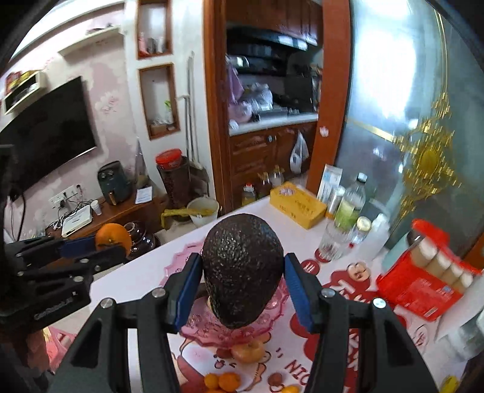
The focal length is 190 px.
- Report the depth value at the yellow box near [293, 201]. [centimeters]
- 59.5 centimeters.
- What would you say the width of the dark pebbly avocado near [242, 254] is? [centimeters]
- 5.3 centimeters.
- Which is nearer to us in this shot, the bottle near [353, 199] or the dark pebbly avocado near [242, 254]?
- The dark pebbly avocado.
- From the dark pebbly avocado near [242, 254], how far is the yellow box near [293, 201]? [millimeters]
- 519 millimeters.
